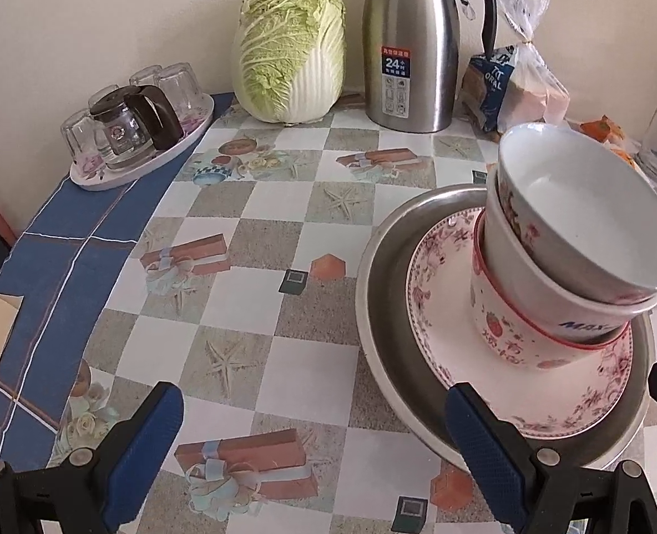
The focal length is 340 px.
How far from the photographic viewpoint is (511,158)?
0.145 m

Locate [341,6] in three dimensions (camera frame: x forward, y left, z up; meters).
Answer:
(0.325, -0.020, 0.316)

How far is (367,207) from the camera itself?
1.090 ft

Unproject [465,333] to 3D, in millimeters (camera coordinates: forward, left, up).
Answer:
(208, -90, -43)

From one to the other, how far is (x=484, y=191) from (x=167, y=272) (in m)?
0.295

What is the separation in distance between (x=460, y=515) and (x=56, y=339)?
0.390 m

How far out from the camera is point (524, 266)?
4.95 inches

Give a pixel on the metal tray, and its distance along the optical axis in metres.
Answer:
(374, 299), 0.201 metres

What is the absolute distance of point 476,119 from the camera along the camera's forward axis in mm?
425

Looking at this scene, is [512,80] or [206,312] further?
[512,80]

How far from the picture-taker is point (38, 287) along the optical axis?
0.307 m

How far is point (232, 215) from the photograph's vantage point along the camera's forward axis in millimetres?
340

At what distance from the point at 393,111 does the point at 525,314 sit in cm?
34.5

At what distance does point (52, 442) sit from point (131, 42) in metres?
0.646

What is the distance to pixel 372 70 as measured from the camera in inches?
15.03

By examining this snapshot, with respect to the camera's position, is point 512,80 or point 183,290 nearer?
point 183,290

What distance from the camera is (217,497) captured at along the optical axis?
18.1cm

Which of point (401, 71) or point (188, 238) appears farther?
point (401, 71)
